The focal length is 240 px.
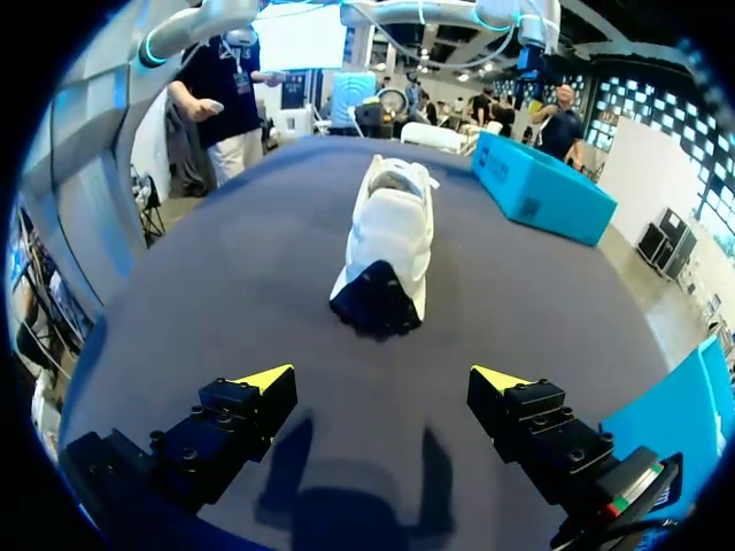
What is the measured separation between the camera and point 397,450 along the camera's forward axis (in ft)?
0.470

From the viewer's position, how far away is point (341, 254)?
0.295m

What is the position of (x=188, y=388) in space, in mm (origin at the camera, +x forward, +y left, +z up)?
(144, 168, -92)

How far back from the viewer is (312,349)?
7.76 inches

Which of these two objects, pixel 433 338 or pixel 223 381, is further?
pixel 433 338

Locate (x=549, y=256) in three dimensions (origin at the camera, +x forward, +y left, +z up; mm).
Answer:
(365, -304, 47)

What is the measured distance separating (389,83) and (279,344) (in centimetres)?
425.7

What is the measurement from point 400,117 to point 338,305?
3.391 meters

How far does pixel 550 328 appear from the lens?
9.50 inches

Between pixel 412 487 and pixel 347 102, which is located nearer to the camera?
pixel 412 487

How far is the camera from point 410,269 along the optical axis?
0.587 ft

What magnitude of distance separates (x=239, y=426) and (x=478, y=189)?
2.074 ft

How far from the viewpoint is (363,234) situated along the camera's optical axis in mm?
170

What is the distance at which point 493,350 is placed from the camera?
0.215 m

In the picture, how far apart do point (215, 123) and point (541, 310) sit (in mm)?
1391

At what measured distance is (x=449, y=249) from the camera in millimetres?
331

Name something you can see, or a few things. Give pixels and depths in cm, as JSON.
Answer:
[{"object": "shoe", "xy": [391, 241], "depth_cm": 16.4}]

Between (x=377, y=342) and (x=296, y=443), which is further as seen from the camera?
(x=377, y=342)
